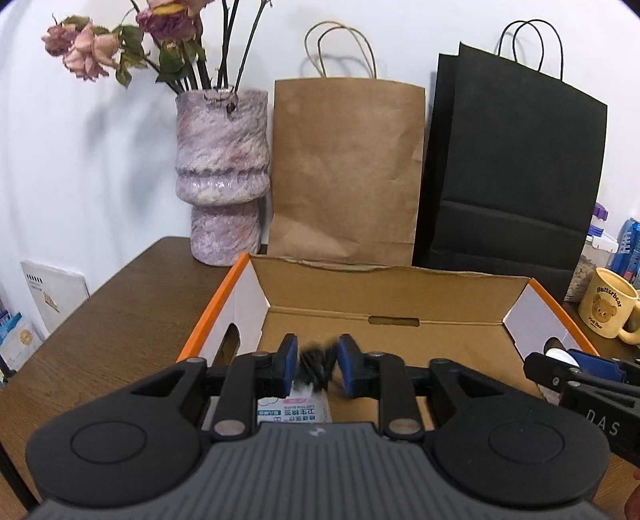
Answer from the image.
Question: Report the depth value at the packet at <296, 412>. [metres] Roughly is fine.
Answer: around 0.16 metres

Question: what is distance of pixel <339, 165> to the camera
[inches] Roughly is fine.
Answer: around 14 inches

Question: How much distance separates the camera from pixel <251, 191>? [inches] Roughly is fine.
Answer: around 14 inches

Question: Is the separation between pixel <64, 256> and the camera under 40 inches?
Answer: yep

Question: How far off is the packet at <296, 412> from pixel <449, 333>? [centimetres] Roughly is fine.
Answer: around 21 centimetres

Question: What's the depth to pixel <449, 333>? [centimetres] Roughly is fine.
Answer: around 30 centimetres

